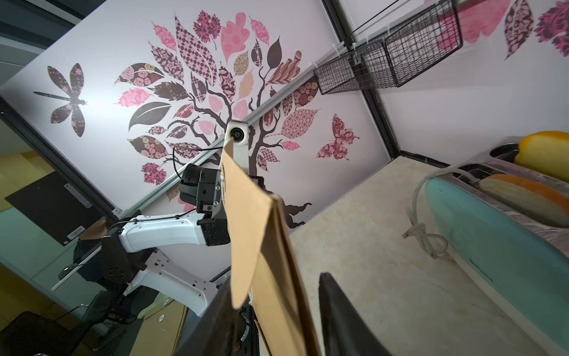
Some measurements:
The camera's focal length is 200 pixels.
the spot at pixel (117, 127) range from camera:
68 centimetres.
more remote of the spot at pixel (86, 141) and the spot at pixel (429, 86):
The spot at pixel (86, 141).
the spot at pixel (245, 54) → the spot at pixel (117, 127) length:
50 centimetres.
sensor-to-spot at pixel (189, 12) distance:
63 centimetres.
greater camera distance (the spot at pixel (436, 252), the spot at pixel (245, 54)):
The spot at pixel (245, 54).
